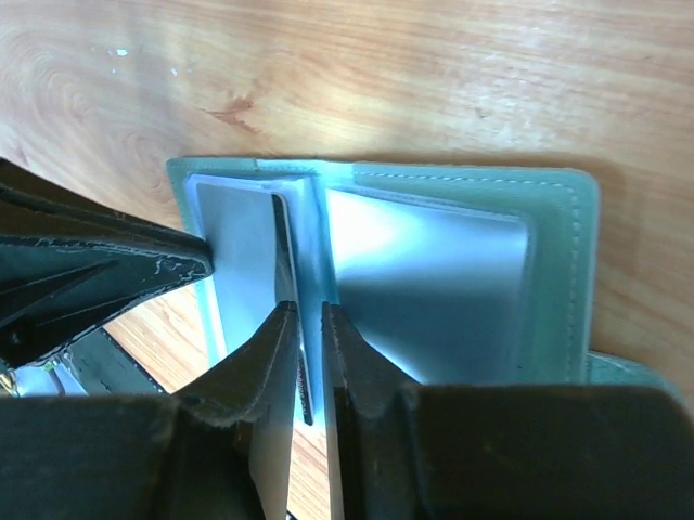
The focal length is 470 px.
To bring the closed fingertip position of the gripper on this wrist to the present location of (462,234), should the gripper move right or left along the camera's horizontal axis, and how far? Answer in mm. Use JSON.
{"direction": "right", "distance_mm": 44}

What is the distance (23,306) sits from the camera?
0.489 feet

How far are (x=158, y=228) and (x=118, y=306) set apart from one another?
0.035 metres

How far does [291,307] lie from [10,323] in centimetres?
10.6

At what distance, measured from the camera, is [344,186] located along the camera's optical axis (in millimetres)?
133

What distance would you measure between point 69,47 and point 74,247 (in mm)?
130

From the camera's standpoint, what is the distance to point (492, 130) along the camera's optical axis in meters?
0.104

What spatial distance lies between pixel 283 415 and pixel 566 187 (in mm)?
76

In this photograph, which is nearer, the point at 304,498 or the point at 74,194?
the point at 74,194

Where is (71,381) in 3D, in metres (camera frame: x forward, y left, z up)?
(0.462, 0.288, -0.127)

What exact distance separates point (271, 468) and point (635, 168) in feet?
0.279

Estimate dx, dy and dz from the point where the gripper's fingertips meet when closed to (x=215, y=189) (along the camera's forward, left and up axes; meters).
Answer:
(0.017, 0.030, 0.043)

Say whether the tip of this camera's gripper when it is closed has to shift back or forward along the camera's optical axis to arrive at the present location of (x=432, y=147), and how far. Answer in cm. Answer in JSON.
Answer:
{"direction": "back", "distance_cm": 3.4}

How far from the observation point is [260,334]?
111 mm

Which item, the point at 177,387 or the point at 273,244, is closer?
the point at 273,244

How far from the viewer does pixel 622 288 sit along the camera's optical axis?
9.9 centimetres

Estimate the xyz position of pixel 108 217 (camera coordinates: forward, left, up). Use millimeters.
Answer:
(155, 83, 15)

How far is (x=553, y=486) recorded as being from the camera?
3.1 centimetres

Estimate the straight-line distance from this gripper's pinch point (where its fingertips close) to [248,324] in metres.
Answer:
0.038

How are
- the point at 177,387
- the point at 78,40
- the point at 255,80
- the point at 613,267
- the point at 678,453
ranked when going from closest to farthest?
the point at 678,453, the point at 613,267, the point at 255,80, the point at 78,40, the point at 177,387

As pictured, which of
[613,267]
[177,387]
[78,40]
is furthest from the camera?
[177,387]

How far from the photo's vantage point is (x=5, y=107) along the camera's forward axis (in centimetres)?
30.8

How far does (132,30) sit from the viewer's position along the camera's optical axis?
176 mm

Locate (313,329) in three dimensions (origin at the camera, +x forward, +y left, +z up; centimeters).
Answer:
(15.4, 1.1, -2.3)

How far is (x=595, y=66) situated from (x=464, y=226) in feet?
0.131

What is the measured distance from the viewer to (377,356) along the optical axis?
3.86 inches

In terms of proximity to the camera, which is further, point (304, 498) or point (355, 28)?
point (304, 498)
